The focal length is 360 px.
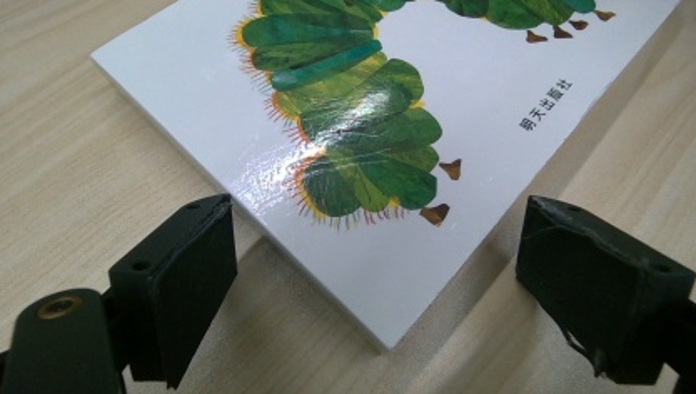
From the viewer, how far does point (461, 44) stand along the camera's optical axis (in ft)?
0.358

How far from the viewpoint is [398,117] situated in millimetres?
97

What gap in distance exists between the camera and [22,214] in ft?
0.360

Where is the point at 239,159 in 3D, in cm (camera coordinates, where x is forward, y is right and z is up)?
(9.1, -2.7, 0.9)

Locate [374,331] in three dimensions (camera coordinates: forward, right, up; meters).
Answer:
(0.076, 0.006, -0.028)

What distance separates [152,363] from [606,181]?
5.24 inches

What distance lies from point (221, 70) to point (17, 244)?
3.11 inches

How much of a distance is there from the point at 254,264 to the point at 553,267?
7.6 centimetres

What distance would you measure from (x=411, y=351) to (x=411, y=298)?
24 millimetres

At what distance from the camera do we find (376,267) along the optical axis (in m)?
0.080

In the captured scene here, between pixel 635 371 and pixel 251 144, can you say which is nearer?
pixel 635 371

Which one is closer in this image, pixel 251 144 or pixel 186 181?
pixel 251 144

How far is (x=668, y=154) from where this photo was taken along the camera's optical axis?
0.120m

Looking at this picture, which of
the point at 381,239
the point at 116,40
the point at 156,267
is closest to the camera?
the point at 156,267

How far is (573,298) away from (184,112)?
0.103 meters

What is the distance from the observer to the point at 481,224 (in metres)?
0.086

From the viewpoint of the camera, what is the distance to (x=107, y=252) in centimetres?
10.5

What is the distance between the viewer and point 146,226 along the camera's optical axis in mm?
109

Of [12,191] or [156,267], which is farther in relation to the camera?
[12,191]

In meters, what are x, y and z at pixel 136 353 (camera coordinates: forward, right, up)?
(0.060, -0.036, -0.026)

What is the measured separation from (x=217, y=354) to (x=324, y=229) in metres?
0.045

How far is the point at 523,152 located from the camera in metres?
0.094

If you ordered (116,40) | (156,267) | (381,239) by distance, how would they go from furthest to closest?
(116,40), (381,239), (156,267)
